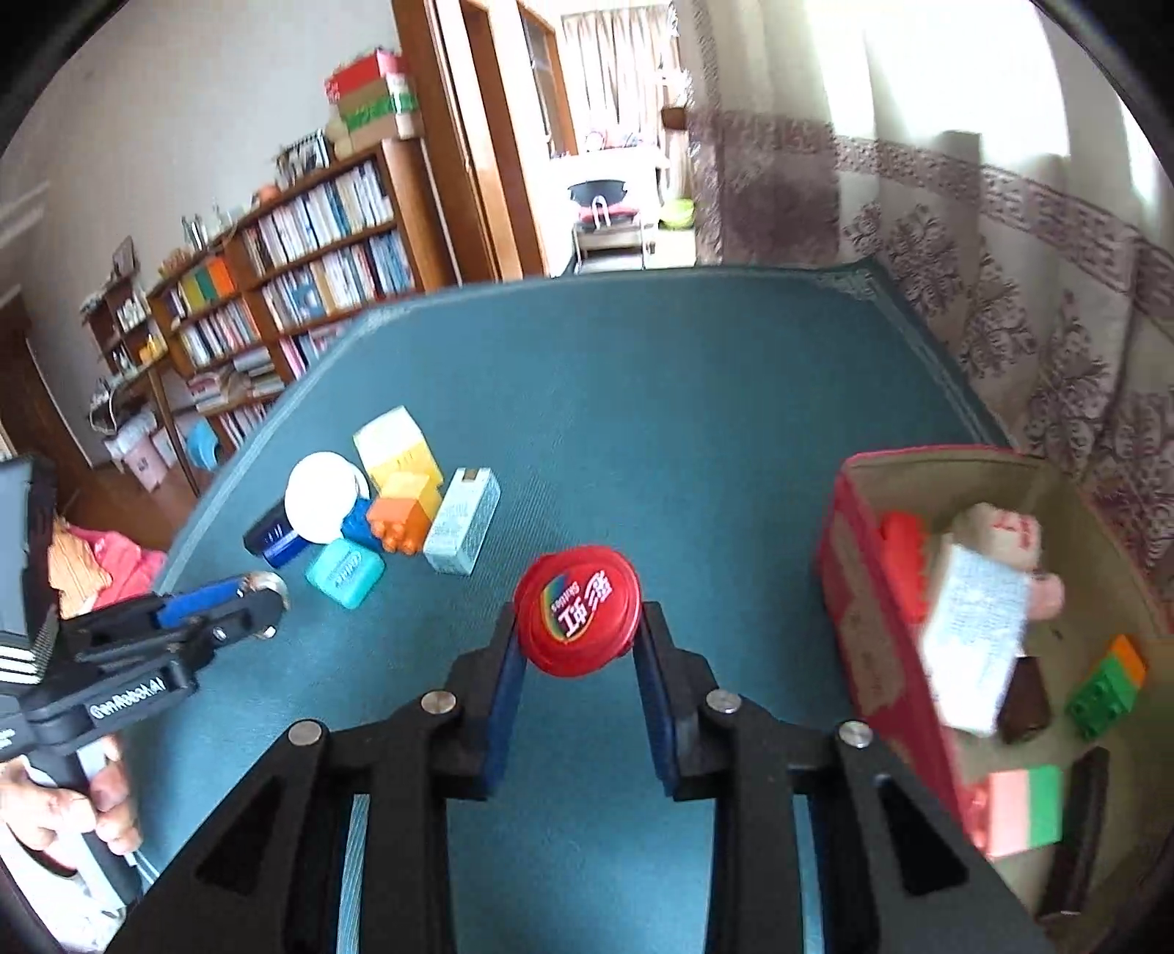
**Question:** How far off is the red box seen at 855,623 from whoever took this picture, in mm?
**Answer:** Approximately 152 mm

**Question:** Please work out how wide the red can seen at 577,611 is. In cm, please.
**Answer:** Approximately 3.1 cm

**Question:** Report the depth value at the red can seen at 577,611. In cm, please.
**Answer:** Approximately 10.4 cm

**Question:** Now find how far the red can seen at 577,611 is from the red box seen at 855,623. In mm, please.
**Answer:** Approximately 123 mm

